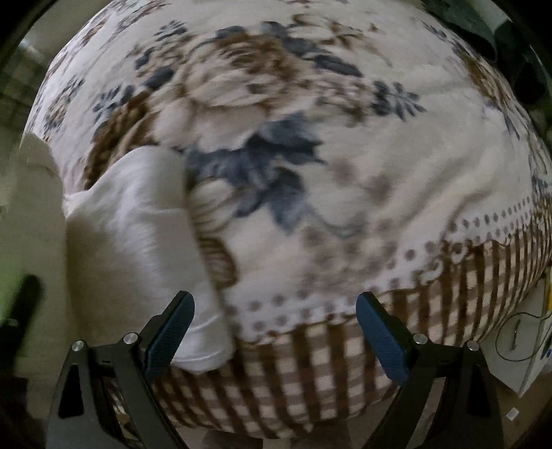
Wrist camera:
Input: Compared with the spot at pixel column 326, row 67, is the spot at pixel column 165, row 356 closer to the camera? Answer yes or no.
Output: yes
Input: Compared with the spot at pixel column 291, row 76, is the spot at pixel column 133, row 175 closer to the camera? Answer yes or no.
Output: yes
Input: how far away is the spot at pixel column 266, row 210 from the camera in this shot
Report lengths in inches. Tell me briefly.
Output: The spot at pixel column 266, row 210 appears at a camera distance of 7.1 inches.
